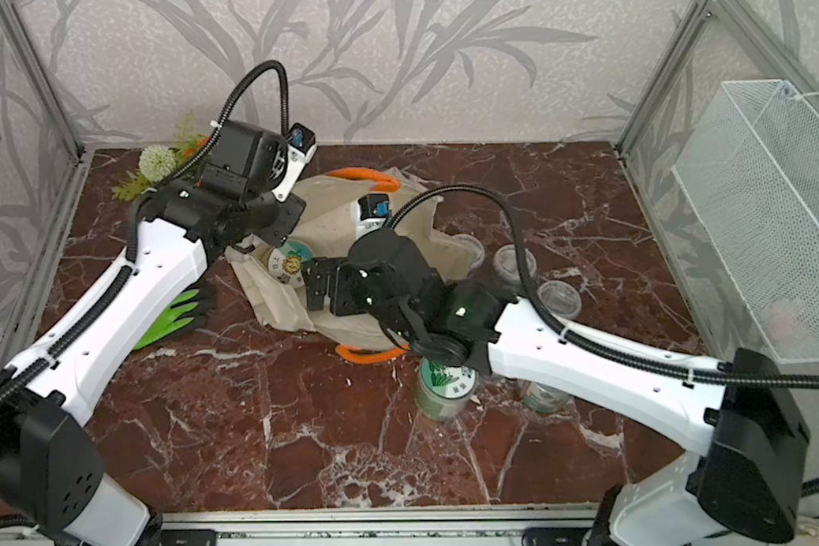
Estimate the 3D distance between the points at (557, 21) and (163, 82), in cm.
75.4
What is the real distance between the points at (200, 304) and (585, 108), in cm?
86.9
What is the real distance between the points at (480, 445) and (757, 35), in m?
0.745
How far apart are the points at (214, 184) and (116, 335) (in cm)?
19.4
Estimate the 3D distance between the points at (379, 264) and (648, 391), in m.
0.247
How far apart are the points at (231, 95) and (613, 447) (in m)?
0.741
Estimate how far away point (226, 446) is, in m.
0.850
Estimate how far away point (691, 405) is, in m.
0.442
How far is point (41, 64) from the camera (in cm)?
108.3
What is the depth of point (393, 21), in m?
1.051
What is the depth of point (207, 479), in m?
0.820
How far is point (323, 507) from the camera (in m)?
0.799
